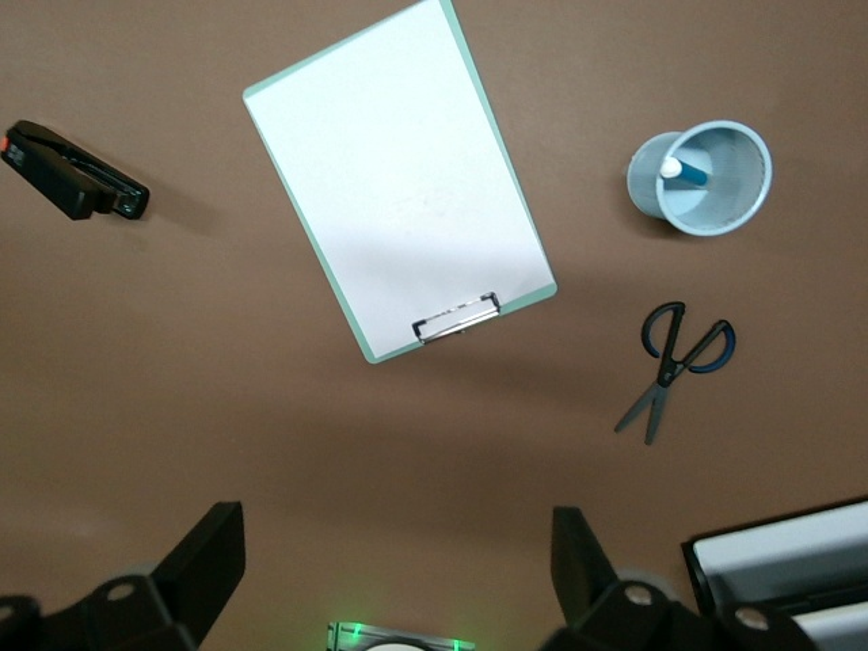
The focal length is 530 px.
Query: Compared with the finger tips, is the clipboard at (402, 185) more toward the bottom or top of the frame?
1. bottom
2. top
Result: 2
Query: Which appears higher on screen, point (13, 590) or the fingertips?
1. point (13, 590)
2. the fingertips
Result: 2
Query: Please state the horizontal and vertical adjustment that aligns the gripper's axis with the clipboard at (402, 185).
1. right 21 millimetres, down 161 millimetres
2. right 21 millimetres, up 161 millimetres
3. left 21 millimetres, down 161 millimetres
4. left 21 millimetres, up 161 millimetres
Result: 4
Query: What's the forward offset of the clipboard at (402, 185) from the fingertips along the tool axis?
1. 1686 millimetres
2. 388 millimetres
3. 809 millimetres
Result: 2
